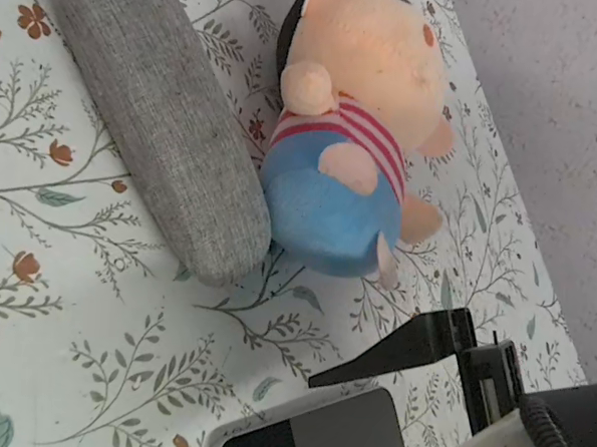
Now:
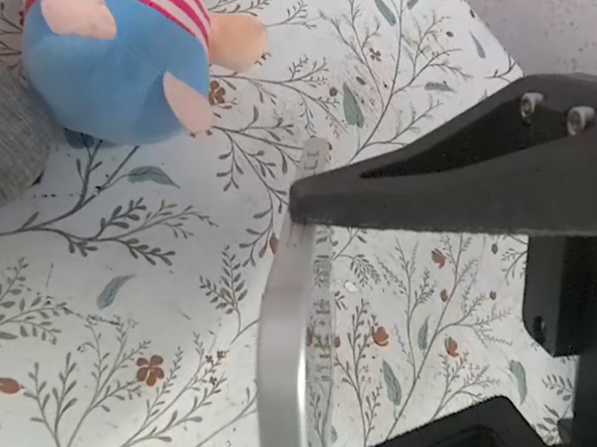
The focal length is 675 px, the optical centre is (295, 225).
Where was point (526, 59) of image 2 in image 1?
[564, 299]
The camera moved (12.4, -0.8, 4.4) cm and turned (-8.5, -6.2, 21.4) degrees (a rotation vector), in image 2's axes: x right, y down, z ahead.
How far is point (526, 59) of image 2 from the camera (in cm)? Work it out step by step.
In image 1: (564, 299)
Lens distortion: small, but non-square pixels can throw off triangulation
Estimated depth ≈ 67.2 cm
